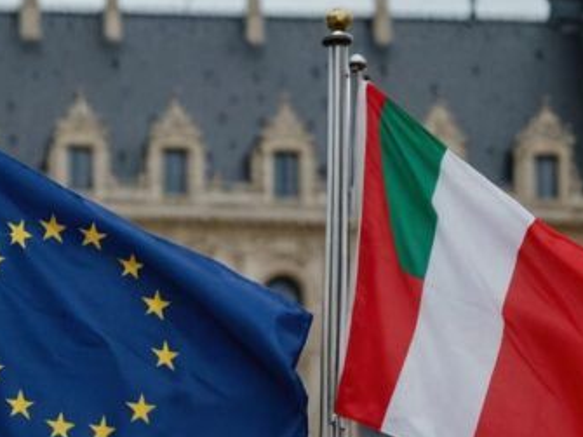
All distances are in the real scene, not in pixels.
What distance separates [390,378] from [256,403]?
0.85 m

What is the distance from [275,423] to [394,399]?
0.77 metres

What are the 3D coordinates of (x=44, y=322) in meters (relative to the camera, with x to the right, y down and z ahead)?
(-1.53, 0.65, 13.42)

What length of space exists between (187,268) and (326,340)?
1.17m

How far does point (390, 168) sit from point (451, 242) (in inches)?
24.1

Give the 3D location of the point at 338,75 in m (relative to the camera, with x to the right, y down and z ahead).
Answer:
(0.29, -0.88, 13.46)

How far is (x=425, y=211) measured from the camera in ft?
44.9

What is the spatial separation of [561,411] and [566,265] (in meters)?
0.91

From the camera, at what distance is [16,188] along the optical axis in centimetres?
1341

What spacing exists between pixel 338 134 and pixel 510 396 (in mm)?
1984

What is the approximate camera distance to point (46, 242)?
44.1 feet

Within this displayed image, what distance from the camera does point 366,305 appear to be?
1356 cm

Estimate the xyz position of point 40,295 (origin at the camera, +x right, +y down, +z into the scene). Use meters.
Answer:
(-1.56, 0.48, 13.46)

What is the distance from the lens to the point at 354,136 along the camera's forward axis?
45.5ft

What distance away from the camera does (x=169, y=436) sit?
1335cm

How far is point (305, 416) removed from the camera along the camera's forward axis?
13.4 m

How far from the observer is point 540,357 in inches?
535

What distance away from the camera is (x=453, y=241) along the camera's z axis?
13.7m
